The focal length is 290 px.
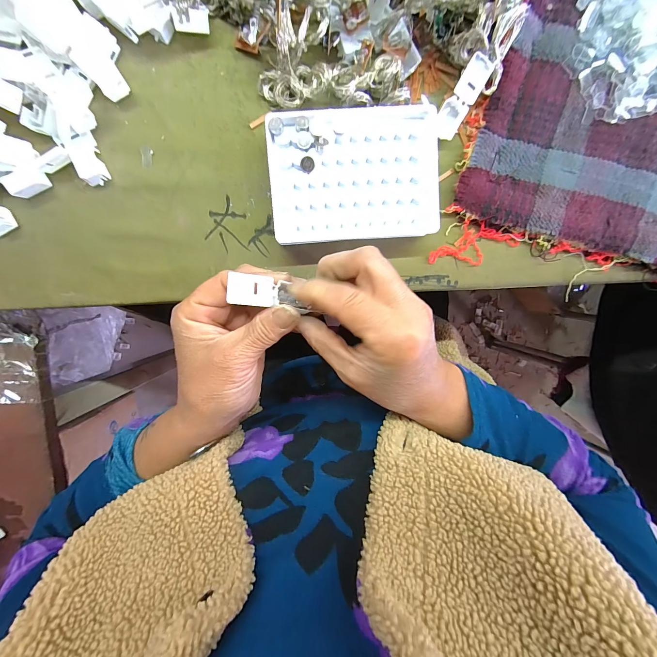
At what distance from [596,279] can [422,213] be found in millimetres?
182

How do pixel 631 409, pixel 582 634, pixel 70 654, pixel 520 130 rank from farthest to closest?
pixel 631 409
pixel 520 130
pixel 70 654
pixel 582 634

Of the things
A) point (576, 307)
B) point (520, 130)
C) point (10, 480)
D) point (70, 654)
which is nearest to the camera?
point (70, 654)

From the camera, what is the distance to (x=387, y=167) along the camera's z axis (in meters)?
0.228

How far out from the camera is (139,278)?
25.1cm

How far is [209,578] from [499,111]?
387 millimetres

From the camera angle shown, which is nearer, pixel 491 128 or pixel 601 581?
pixel 601 581

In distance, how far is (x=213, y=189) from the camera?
0.804ft

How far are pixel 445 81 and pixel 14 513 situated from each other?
0.600 metres

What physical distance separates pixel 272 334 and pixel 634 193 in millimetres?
322

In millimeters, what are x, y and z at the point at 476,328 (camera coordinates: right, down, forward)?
(533, 1, 1047)

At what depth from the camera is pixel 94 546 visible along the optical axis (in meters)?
0.182

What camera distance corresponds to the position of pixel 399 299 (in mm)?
166

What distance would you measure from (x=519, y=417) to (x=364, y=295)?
7.08 inches

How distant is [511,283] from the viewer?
268mm

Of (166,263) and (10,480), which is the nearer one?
(166,263)

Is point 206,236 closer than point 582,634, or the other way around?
point 582,634

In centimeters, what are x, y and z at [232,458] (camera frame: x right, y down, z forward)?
(-7.7, 10.4, 23.3)

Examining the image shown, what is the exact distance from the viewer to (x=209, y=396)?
189mm

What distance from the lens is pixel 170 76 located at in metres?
0.234

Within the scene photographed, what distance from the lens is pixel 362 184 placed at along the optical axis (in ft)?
0.750

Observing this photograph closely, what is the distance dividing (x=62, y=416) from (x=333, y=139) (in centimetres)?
48.9

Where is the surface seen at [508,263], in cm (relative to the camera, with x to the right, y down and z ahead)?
(16.4, -5.9, 26.3)
